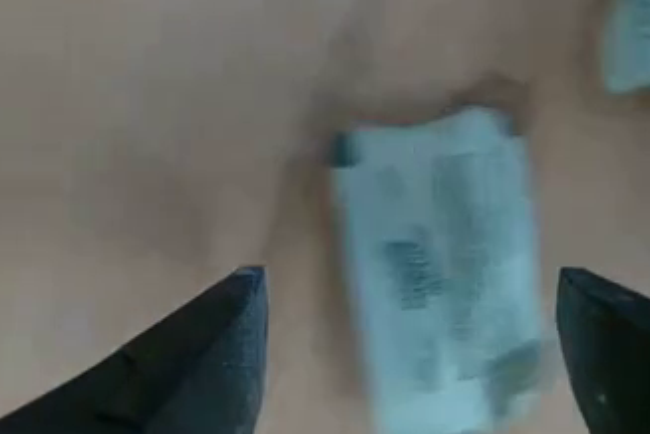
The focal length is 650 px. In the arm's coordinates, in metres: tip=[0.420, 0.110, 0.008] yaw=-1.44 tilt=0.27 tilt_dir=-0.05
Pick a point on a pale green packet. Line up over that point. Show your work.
Pale green packet: at (432, 182)
Spot straight below the gripper: (413, 275)
Error right in the image ≈ 0.003 m
Error up in the image ≈ 0.018 m
Image right, in the arm's axes = (cos(yaw), sin(yaw)) = (cos(-1.44), sin(-1.44)) = (0.130, -0.991)
Image up, in the arm's axes = (-sin(yaw), cos(yaw)) = (0.991, 0.130)
Move = error right * image right + error up * image up = 0.003 * (0.130, -0.991) + 0.018 * (0.991, 0.130) = (0.018, -0.001) m
Goal = tip + move = (0.420, 0.110) + (0.018, -0.001) = (0.438, 0.109) m
Length of the move = sqrt(0.018^2 + (-0.001)^2) = 0.018 m
Lined up before moving (within 0.02 m)? 0.018 < 0.02, so yes
